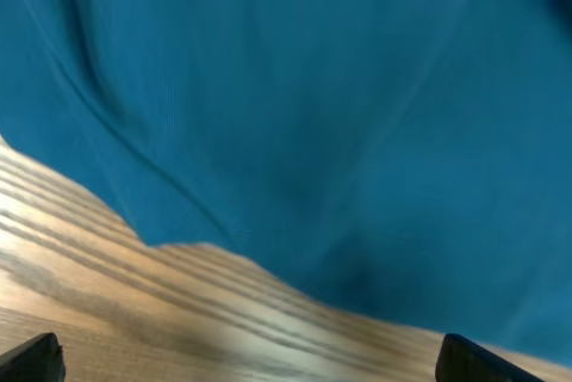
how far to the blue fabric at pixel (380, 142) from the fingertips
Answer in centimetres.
Around 17.0 cm
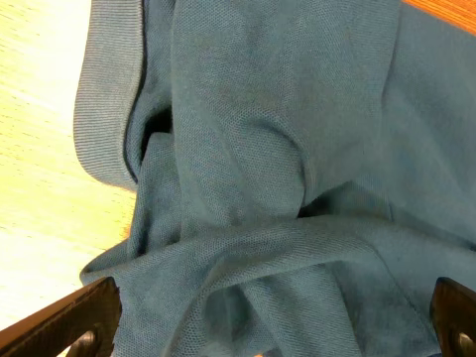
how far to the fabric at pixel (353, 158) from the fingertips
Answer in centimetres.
Around 11.2 cm
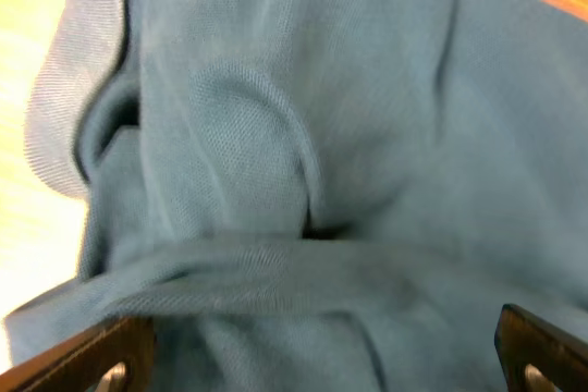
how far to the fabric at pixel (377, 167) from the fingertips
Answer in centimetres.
Around 8.8 cm
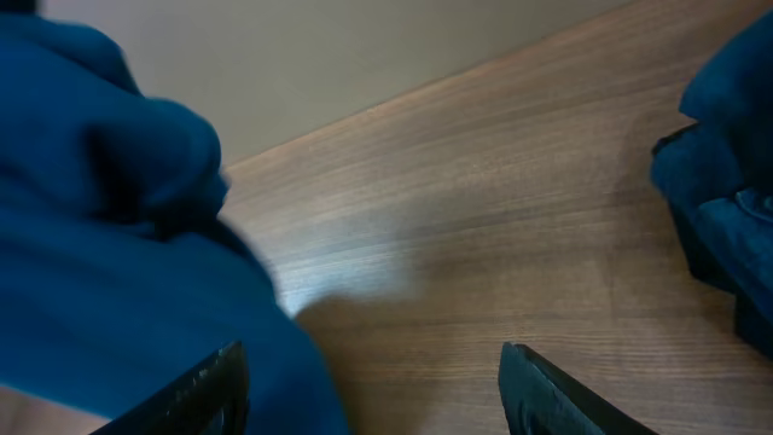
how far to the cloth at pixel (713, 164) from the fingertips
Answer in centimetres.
Around 27.5 cm
